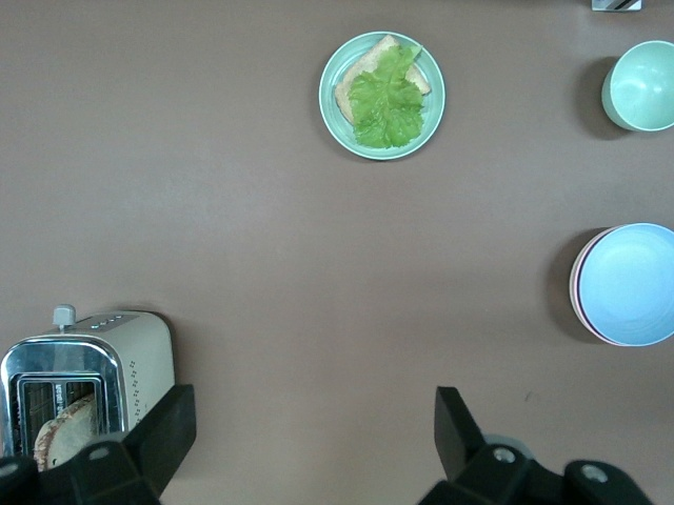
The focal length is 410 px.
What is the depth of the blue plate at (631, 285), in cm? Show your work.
Physical size: about 19.4 cm
Edge pixels: (621, 225), (621, 345)
Apparent size = 345 - 225 = 120 px
Distance from the camera = focal length * physical size / apparent size = 410 * 19.4 / 120 = 66.3 cm
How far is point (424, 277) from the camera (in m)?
0.68
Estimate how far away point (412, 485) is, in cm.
70.4
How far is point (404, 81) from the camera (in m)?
0.62
